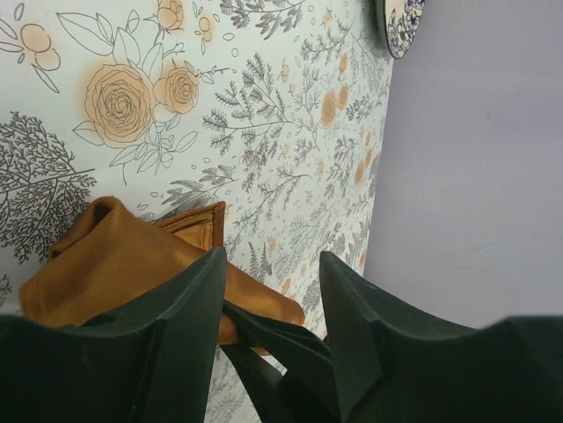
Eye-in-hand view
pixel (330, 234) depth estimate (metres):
0.499
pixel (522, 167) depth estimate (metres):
0.555
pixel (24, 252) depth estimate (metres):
0.149
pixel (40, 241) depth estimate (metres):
0.154
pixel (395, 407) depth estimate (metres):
0.063
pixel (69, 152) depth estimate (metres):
0.155
